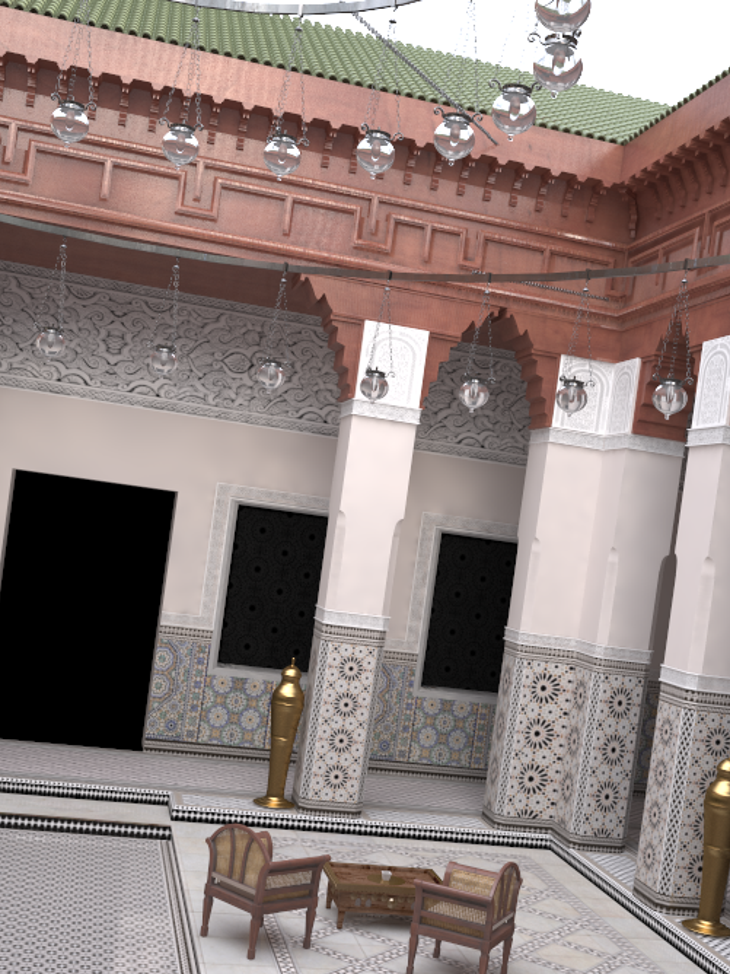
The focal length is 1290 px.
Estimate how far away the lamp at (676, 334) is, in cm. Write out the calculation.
Opposite edges: (684, 265), (683, 409)
True size ≈ 33.1 cm
Size in the image = sqrt((684 - 683)^2 + (409 - 265)^2) = 144 px
Distance = focal length * true size / size in the image = 1290 * 33.1 / 144 = 296.5 cm
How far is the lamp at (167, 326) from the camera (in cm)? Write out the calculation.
Opposite edges: (176, 257), (174, 369)
True size ≈ 31.8 cm
Size in the image = sqrt((176 - 174)^2 + (369 - 257)^2) = 112 px
Distance = focal length * true size / size in the image = 1290 * 31.8 / 112 = 366.3 cm
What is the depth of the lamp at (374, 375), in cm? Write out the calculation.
Opposite edges: (392, 272), (361, 394)
True size ≈ 34.5 cm
Size in the image = sqrt((392 - 361)^2 + (394 - 272)^2) = 126 px
Distance = focal length * true size / size in the image = 1290 * 34.5 / 126 = 353.2 cm
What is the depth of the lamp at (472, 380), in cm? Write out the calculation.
Opposite edges: (491, 274), (462, 405)
True size ≈ 35.6 cm
Size in the image = sqrt((491 - 462)^2 + (405 - 274)^2) = 134 px
Distance = focal length * true size / size in the image = 1290 * 35.6 / 134 = 342.7 cm
